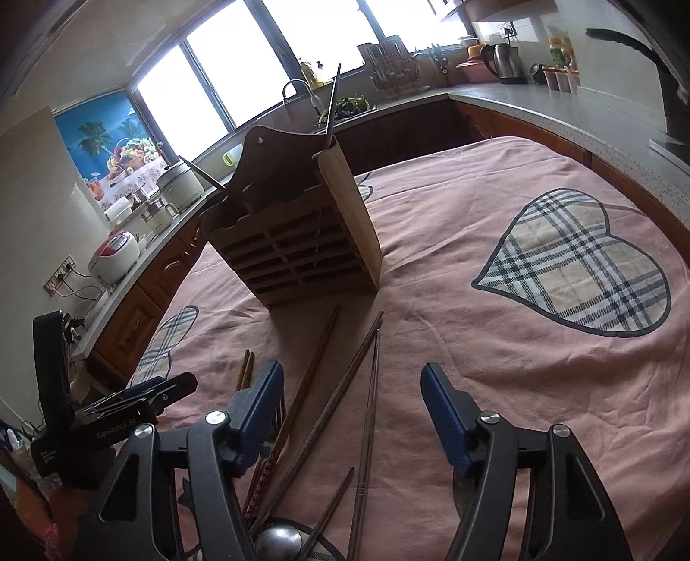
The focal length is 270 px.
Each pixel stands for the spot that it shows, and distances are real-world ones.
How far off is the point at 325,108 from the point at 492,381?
1.718m

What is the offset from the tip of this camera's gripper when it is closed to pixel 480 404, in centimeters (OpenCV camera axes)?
(8.0, 3.1, 1.3)

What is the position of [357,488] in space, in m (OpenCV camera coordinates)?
(0.004, 0.119, 0.134)

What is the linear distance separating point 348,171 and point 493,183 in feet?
0.697

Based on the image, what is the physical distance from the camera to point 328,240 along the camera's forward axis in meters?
0.222

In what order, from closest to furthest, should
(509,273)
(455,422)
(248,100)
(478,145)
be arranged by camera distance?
(455,422) → (509,273) → (478,145) → (248,100)

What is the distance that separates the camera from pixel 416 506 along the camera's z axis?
0.370ft

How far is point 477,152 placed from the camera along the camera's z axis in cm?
38.8

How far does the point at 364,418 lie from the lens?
0.551 ft

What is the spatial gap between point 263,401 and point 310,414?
4.25 inches

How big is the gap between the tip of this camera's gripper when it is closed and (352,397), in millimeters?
67

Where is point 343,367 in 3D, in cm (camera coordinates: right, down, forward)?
(-0.6, 5.7, 20.7)

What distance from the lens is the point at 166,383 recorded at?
6.50 inches

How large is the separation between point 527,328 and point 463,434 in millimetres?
130

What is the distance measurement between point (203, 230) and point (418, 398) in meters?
0.246

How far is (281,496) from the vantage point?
0.144m

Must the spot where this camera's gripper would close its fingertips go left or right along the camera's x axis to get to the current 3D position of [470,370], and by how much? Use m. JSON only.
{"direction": "right", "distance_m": 0.079}

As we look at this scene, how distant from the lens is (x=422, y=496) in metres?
0.116

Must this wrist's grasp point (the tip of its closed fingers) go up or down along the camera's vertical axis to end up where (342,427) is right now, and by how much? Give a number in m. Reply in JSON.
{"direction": "down", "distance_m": 0.055}

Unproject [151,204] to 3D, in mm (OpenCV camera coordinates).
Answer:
(-1181, -540, 1174)

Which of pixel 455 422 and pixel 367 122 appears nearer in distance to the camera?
pixel 455 422

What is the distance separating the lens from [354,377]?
0.196 meters

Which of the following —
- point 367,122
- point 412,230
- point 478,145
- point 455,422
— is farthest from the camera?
point 367,122

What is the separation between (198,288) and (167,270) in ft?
2.753

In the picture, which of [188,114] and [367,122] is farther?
[188,114]

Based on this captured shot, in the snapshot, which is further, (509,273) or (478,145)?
(478,145)

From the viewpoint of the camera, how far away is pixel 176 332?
0.373 meters
